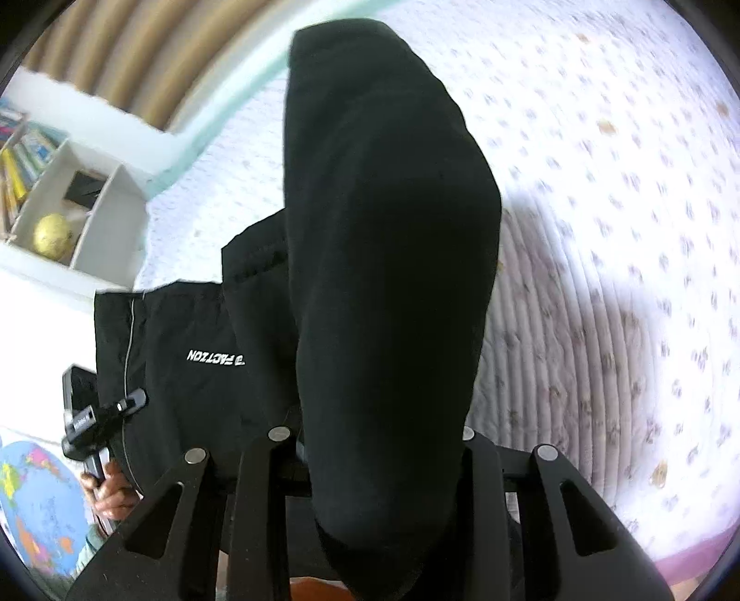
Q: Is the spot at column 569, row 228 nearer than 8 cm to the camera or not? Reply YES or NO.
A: NO
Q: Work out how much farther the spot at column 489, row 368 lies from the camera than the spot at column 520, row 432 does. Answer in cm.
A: 2.8
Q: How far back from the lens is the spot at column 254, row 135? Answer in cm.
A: 61.5
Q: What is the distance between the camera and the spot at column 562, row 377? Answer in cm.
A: 16.1
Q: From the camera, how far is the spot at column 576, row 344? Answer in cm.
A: 16.0
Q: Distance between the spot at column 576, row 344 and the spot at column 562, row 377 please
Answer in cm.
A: 2.5
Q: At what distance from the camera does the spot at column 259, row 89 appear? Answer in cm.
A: 64.5
